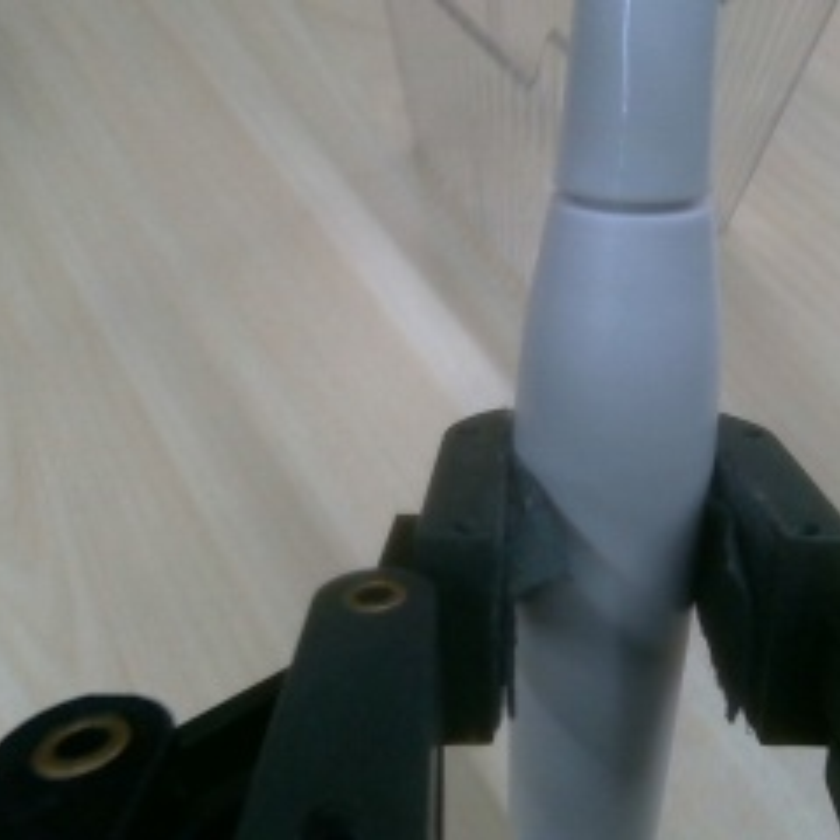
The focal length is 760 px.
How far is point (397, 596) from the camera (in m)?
0.070
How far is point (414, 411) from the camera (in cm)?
24.3
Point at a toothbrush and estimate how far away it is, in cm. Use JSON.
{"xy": [617, 376], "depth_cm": 8.0}
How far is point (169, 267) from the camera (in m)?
0.263
